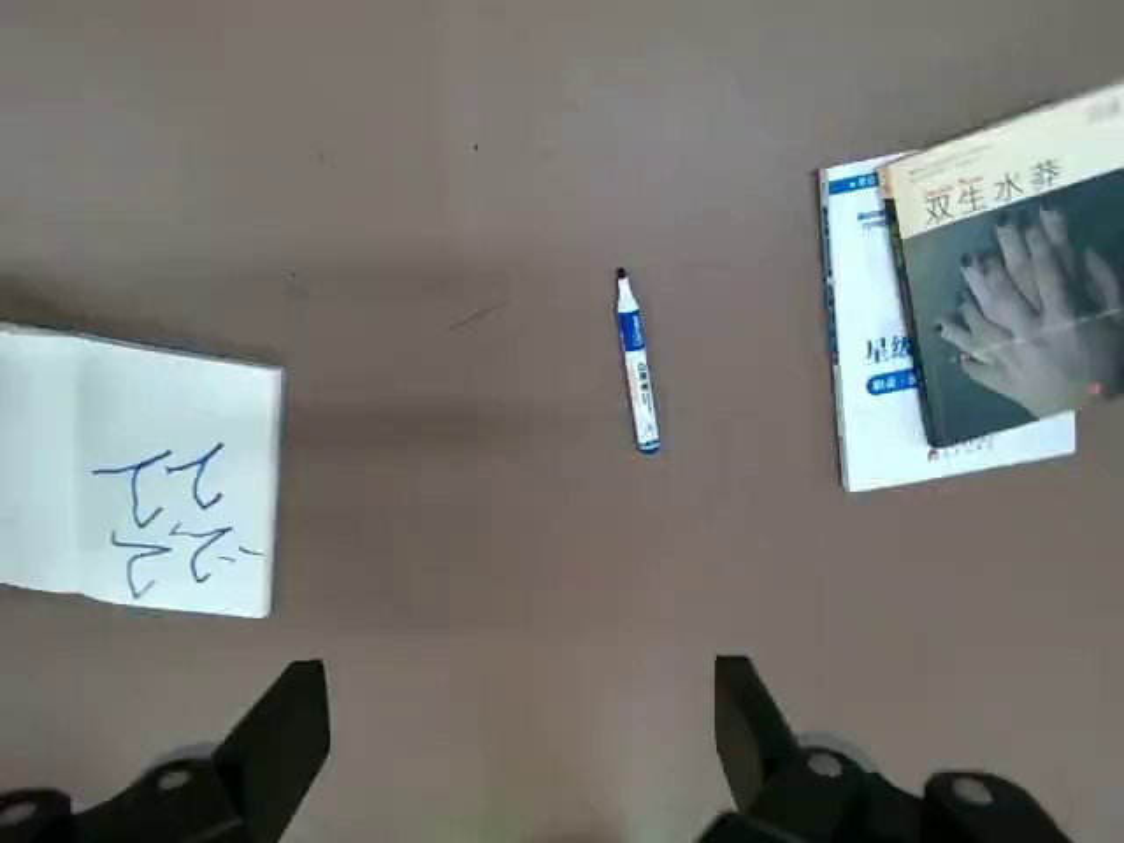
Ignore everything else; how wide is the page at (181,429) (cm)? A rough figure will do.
15
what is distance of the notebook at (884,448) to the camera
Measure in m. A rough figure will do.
0.51
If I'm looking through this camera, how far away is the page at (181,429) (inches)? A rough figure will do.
20
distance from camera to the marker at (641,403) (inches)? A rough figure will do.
19
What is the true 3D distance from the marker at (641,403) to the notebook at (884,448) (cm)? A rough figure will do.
19
